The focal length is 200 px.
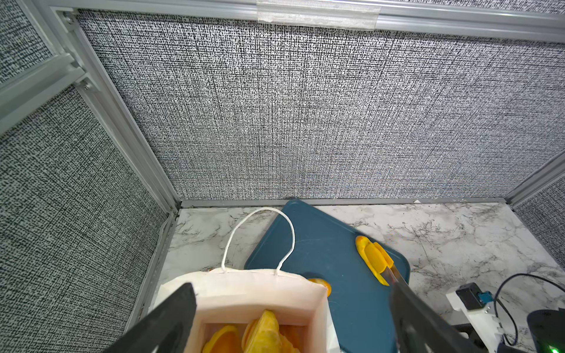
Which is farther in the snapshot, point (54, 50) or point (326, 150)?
point (326, 150)

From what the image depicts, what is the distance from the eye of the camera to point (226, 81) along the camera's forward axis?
0.399 metres

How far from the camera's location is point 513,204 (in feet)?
2.217

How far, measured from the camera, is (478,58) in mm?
390

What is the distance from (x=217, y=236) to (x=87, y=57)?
42.5 centimetres

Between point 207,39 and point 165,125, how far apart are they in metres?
0.215

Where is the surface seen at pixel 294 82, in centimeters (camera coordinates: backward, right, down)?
(-40.7, 1.6, -18.6)

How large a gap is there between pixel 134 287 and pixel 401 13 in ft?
2.503

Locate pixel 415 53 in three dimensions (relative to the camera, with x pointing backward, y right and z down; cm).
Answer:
(-38.0, 24.9, -22.6)

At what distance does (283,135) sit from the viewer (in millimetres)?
493

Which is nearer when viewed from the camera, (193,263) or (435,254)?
(193,263)

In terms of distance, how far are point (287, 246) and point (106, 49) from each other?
0.536 metres

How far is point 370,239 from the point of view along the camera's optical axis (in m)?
0.561

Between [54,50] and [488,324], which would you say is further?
[488,324]

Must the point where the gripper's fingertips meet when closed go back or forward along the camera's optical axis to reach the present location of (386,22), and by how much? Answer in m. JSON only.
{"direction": "forward", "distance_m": 0.214}

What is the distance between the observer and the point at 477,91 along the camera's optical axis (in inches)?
17.27

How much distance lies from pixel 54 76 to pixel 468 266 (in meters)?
0.949

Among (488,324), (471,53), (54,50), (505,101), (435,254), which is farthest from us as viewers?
(435,254)

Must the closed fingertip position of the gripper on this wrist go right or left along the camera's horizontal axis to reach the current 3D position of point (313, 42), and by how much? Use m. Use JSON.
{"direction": "right", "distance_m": 0.048}

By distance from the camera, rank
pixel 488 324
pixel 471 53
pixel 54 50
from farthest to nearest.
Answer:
pixel 471 53 > pixel 488 324 > pixel 54 50

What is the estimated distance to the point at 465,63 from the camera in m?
0.395

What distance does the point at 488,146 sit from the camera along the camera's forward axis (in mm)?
548

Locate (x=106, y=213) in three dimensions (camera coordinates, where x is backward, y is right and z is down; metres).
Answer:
(-0.408, -0.375, 0.067)

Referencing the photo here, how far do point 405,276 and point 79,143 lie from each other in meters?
0.754

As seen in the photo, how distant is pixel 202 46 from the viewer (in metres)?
0.356

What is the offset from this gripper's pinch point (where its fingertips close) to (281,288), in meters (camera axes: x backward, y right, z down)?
(-0.187, -0.008, 0.097)

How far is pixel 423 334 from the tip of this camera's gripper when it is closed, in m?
0.055
